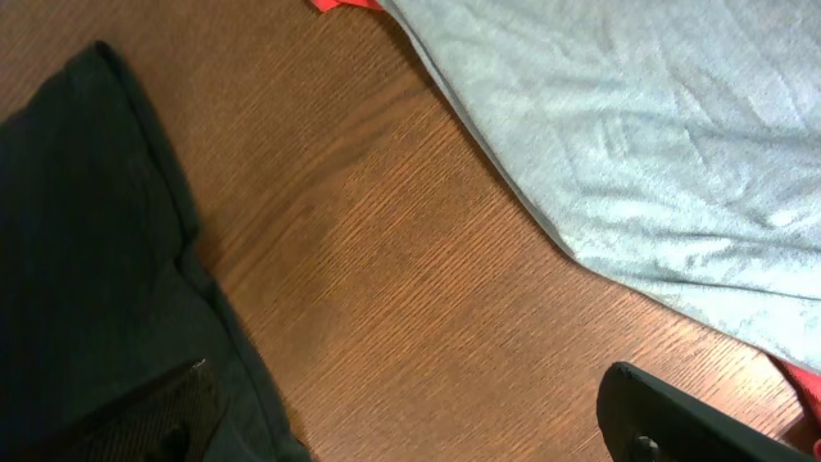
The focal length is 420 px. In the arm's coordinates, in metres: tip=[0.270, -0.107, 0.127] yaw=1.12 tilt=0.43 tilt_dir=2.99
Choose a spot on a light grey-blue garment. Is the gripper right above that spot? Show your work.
Light grey-blue garment: at (636, 103)
Spot straight below the gripper: (440, 287)
Offset right in the image ≈ 0.097 m
Offset up in the image ≈ 0.097 m
Image right, in the arm's axes = (cos(yaw), sin(yaw)) = (cos(1.12), sin(1.12)) = (0.436, 0.900)
Image up, in the arm's axes = (-sin(yaw), cos(yaw)) = (-0.900, 0.436)
Move = offset right × image right + offset up × image up = 0.097 × (0.436, 0.900) + 0.097 × (-0.900, 0.436) = (-0.045, 0.130) m
Target = tip + move = (0.270, -0.107) + (-0.045, 0.130) = (0.225, 0.023) m
Length of the move = √((-0.045)² + 0.130²) = 0.138 m
Lined up (within 0.02 m)? 0.138 ≥ 0.02, so no
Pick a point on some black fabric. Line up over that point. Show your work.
Black fabric: at (116, 309)
Spot straight below the gripper: (440, 287)
Offset right in the image ≈ -0.202 m
Offset up in the image ≈ -0.020 m
Image right, in the arm's axes = (cos(yaw), sin(yaw)) = (cos(1.12), sin(1.12)) = (0.436, 0.900)
Image up, in the arm's axes = (-sin(yaw), cos(yaw)) = (-0.900, 0.436)
Move = offset right × image right + offset up × image up = -0.202 × (0.436, 0.900) + (-0.020) × (-0.900, 0.436) = (-0.070, -0.191) m
Target = tip + move = (0.270, -0.107) + (-0.070, -0.191) = (0.200, -0.298) m
Length of the move = √((-0.070)² + (-0.191)²) = 0.203 m
Already lined up (within 0.02 m)? 0.203 ≥ 0.02, so no
